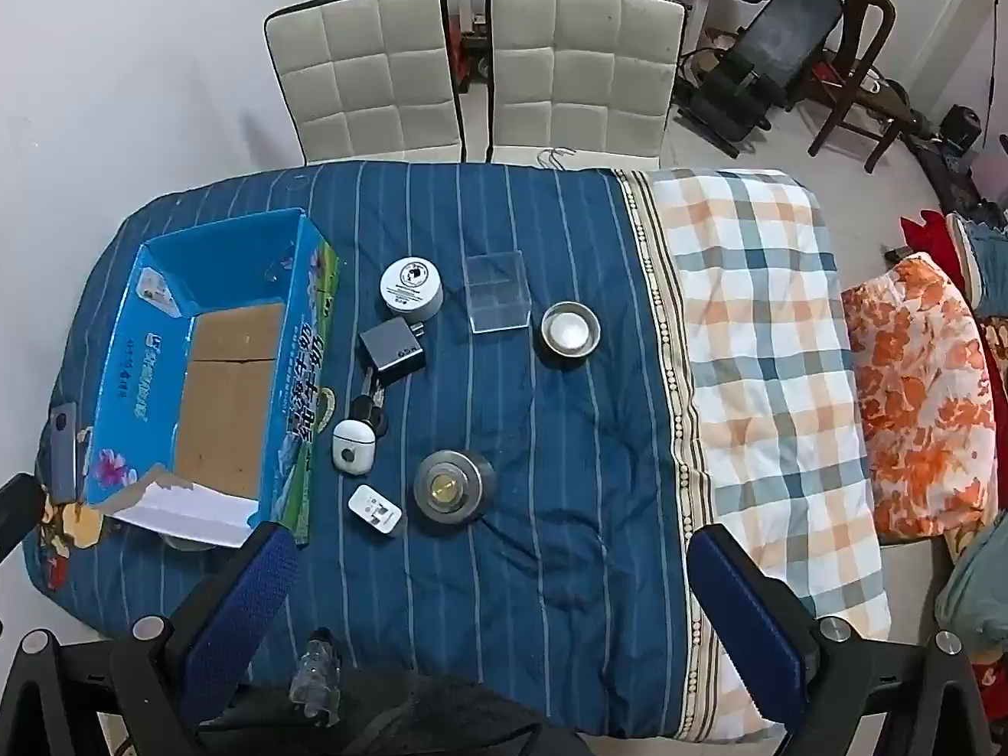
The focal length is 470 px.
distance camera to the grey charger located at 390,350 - 48.7 cm
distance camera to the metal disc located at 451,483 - 43.2 cm
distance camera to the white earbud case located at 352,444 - 45.8 cm
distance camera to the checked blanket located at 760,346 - 49.9 cm
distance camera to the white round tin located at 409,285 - 51.4 cm
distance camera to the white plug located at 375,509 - 42.1 cm
